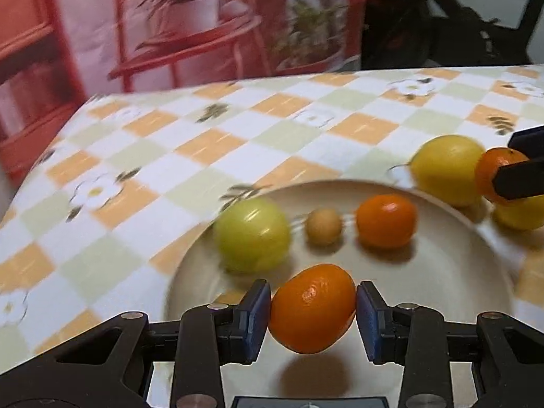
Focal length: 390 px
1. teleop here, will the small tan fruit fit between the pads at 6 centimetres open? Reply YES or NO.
YES.
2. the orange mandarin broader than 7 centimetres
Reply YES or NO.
NO.
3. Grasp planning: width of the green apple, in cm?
4.8
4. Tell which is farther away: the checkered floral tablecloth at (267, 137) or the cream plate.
checkered floral tablecloth
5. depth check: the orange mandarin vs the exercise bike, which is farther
exercise bike
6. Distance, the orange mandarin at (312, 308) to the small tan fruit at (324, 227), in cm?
10.9
